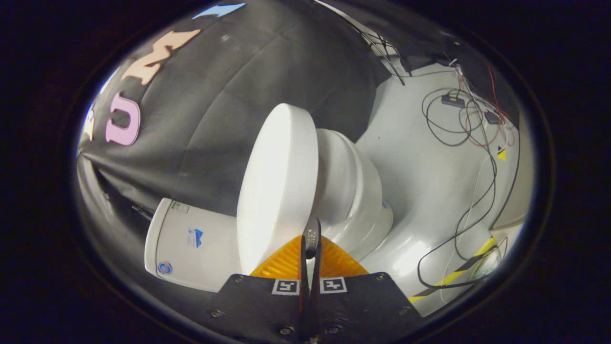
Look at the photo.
Input: How much more remote from the camera is the floor at pixel (429, 181) than the spot at (327, 261)? Answer in cm. Roughly is fine.
Output: approx. 32cm
Input: What depth would a depth sensor at the camera report for the black cloth wall at pixel (229, 95)? Answer in cm. Roughly is fine.
Output: approx. 48cm
Input: Answer this for the image: the spot at (178, 214) closer to the camera than the tank at pixel (191, 243)? (yes/no)
Output: no
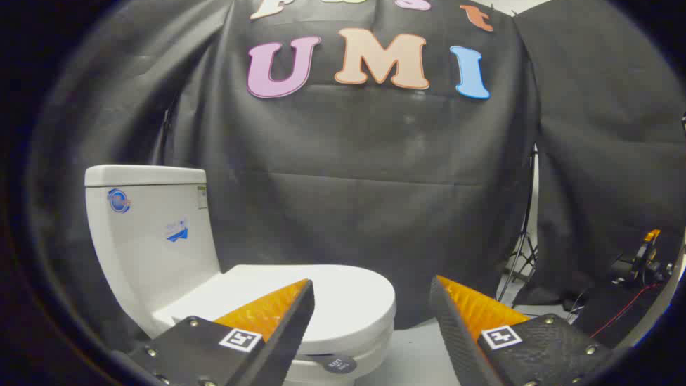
Input: What depth would a depth sensor at the camera report for the tripod leg at pixel (521, 249)? Answer in cm. Roughly is fine.
Output: approx. 87cm
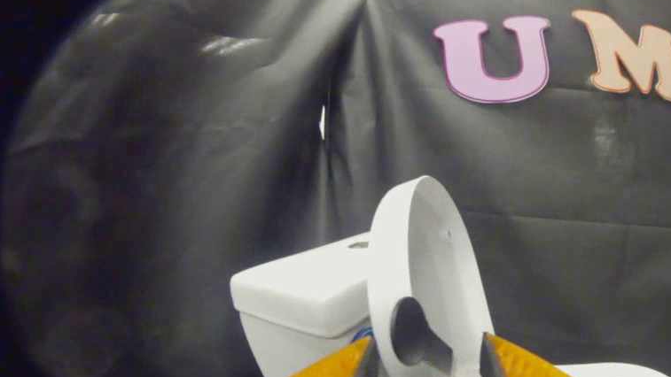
Input: What depth would a depth sensor at the camera report for the spot at (328, 74)? Answer in cm. Roughly is fine.
Output: approx. 72cm
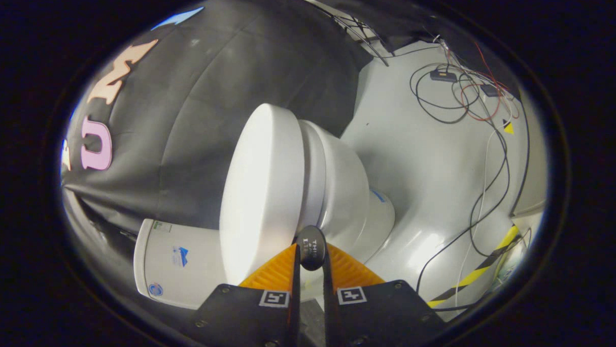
Input: What depth would a depth sensor at the camera report for the spot at (341, 89)? Answer in cm. Roughly is fine.
Output: approx. 67cm
